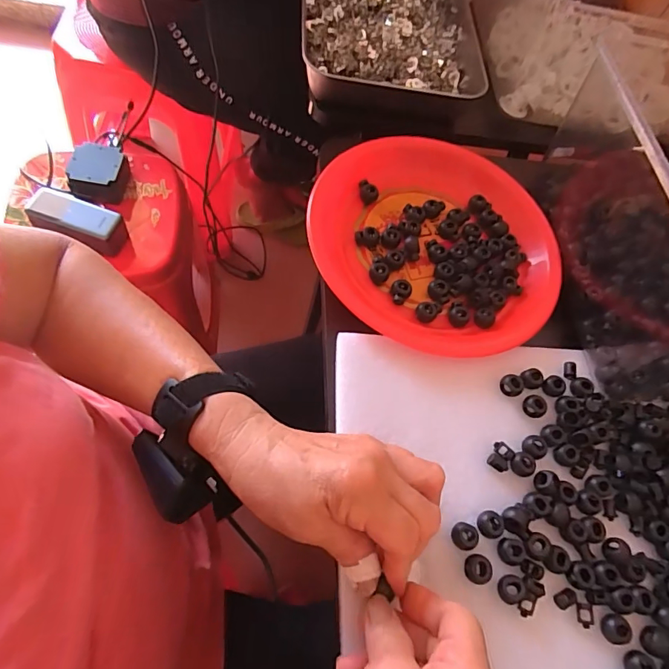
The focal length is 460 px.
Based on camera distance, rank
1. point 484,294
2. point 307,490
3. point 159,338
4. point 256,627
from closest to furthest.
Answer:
point 307,490
point 159,338
point 484,294
point 256,627

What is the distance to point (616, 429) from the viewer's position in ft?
1.20

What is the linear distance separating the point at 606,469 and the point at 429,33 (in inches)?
19.99

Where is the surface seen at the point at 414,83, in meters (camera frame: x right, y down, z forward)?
(0.084, -0.267, 0.487)

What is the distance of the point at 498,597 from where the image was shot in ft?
0.99

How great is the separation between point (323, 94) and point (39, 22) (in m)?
1.47

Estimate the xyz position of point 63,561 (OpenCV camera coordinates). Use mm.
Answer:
(-144, 120, 244)

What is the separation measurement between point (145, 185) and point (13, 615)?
699mm

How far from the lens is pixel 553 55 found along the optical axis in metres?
0.56

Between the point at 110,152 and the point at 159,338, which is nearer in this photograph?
the point at 159,338

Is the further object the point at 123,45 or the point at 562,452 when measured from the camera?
the point at 123,45

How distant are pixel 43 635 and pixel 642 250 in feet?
1.65

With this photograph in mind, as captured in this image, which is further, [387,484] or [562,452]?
[562,452]

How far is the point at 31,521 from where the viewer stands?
0.765ft

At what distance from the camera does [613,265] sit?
413 mm

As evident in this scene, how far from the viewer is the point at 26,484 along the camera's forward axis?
0.775ft

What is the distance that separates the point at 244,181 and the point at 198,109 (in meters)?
0.38

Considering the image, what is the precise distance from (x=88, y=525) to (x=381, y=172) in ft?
1.24

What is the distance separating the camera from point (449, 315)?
395 millimetres

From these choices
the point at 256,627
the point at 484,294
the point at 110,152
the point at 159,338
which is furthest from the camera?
the point at 110,152

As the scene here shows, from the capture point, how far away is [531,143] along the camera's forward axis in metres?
0.52

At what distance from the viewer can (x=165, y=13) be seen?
695mm

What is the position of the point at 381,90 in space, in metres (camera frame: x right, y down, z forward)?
(0.047, -0.246, 0.463)
